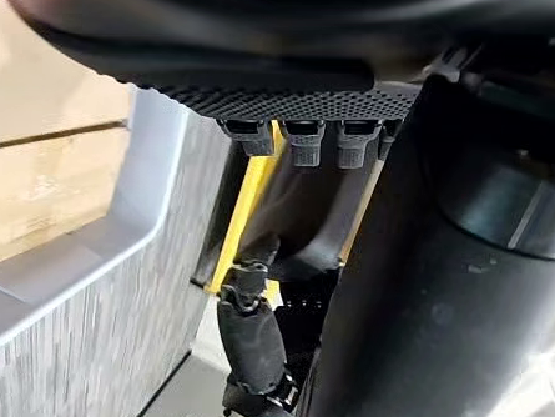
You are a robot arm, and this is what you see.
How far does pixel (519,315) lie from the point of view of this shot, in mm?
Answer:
61 mm
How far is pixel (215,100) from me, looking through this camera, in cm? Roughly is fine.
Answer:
9 cm
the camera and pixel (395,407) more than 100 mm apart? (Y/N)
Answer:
N
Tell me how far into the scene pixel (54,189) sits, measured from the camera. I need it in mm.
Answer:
606 mm
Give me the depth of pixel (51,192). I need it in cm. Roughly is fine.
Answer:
61 cm
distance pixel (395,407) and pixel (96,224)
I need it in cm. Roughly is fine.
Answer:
72 cm
